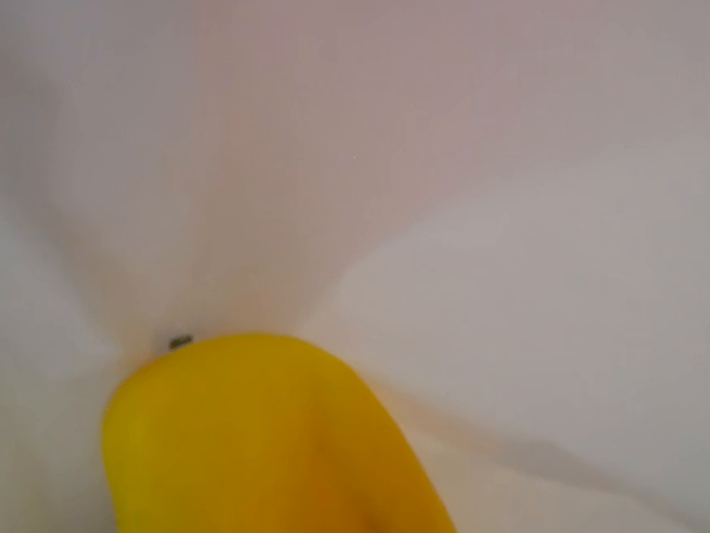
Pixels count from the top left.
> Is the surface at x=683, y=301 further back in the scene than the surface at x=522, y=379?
Yes
